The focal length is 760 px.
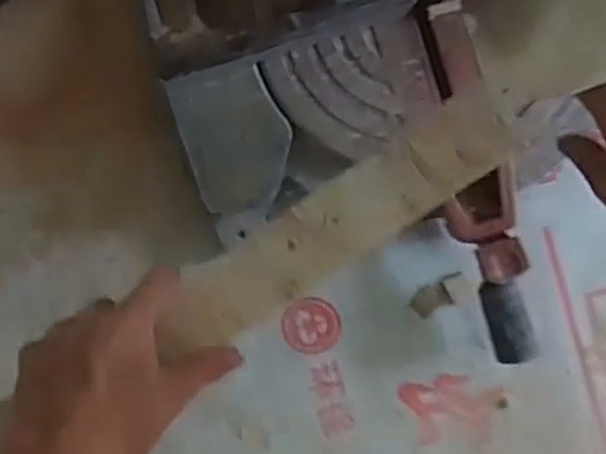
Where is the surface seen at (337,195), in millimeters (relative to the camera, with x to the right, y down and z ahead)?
(20, -21, 505)

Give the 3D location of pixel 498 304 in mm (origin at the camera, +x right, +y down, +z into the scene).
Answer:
(158, 63, 675)

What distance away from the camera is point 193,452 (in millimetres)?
722

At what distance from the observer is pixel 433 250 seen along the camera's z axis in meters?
0.716

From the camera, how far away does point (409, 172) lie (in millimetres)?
501

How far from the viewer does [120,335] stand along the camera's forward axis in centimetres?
44.5

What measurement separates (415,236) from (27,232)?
36.2 centimetres

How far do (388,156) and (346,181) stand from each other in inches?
1.24

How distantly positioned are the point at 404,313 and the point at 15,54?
43.4 cm

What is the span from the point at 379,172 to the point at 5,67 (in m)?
0.381

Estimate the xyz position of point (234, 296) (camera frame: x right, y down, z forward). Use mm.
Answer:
(-47, 44, 491)

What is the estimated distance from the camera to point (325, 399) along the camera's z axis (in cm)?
72.9

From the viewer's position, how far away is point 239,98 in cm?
63.0

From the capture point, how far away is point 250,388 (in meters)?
0.719

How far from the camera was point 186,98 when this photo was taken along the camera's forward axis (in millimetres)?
624

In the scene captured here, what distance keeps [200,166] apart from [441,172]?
22.2 cm

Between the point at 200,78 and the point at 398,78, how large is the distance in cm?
16.3

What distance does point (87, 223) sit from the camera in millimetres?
693
